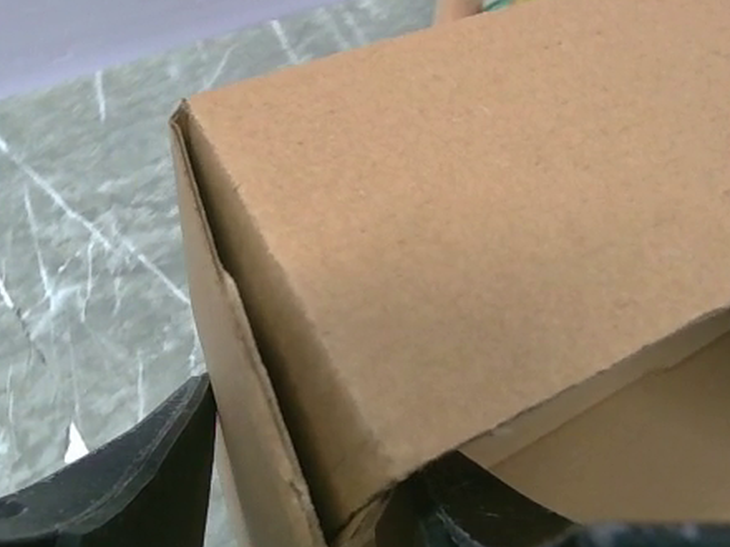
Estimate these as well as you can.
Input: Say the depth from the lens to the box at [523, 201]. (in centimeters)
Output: 8.7 cm
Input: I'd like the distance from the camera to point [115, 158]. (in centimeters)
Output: 40.1 cm
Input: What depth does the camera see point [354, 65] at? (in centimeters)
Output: 9.9 cm
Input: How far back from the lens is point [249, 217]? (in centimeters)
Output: 8.2 cm
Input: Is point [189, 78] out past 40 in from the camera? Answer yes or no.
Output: no
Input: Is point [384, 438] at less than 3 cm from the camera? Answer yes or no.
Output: no
